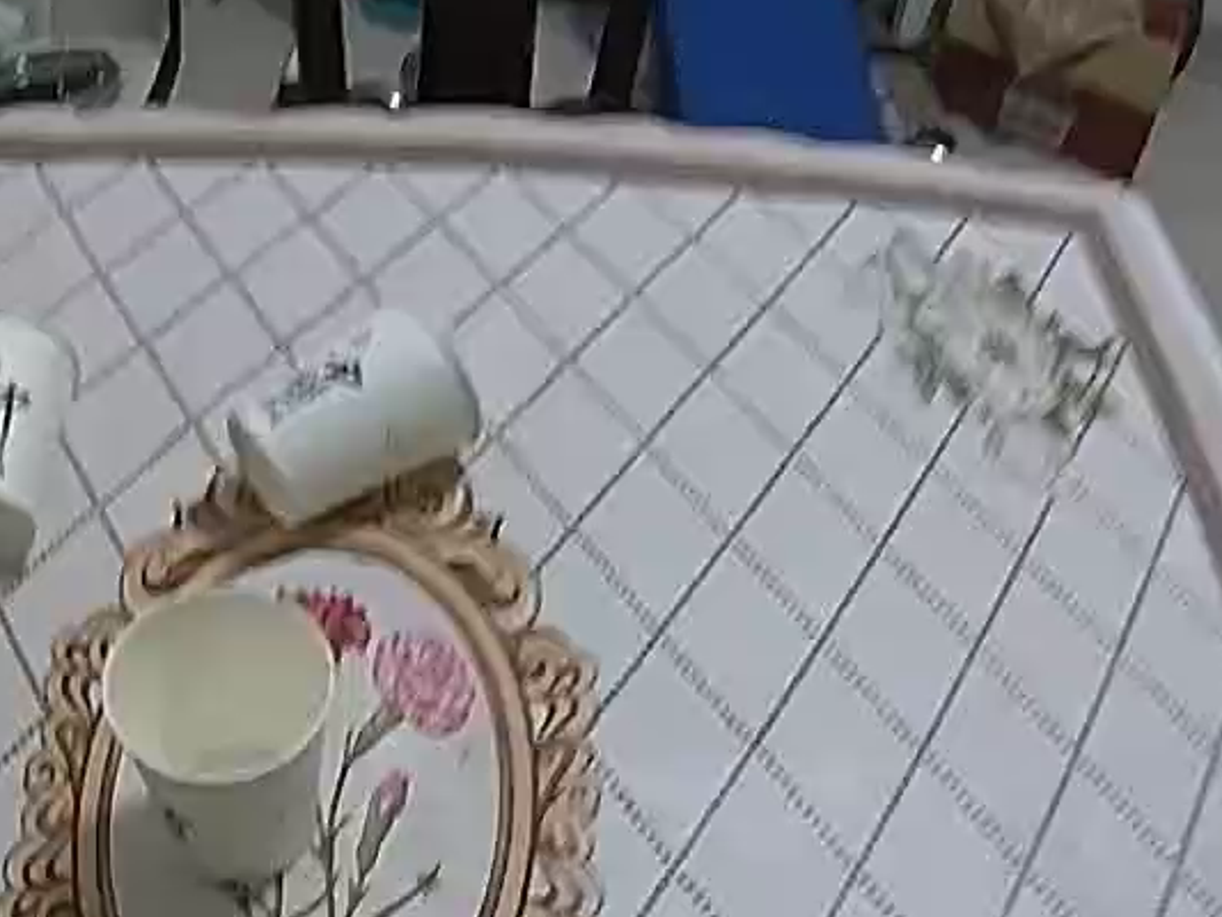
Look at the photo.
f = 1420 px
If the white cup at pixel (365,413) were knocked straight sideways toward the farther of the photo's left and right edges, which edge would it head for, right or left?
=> Right.
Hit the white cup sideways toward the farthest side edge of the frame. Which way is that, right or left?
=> Right.
